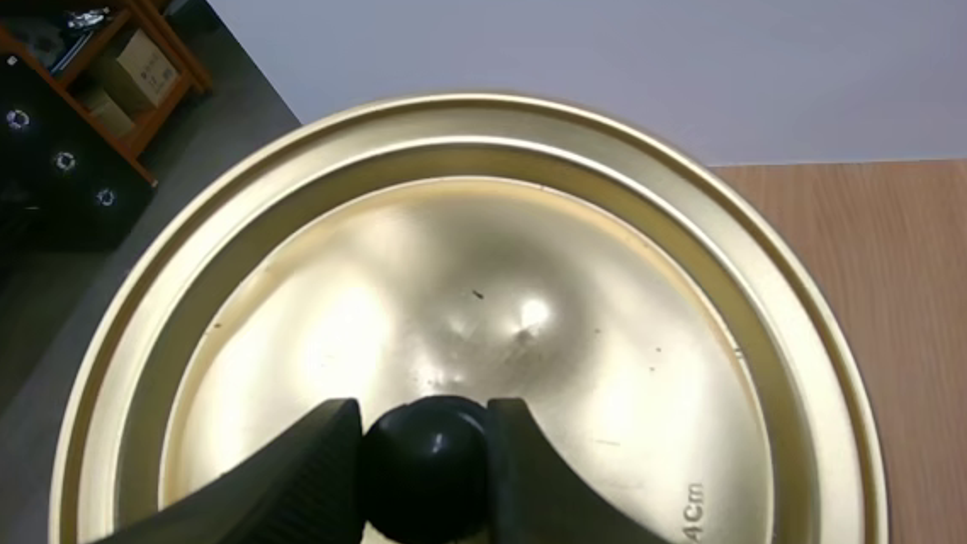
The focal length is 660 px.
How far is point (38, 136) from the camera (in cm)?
175.6
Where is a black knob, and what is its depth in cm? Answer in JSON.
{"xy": [425, 451], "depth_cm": 11.5}
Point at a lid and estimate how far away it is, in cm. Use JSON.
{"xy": [481, 247], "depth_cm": 15.0}
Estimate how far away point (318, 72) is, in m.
0.552
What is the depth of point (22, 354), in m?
1.823
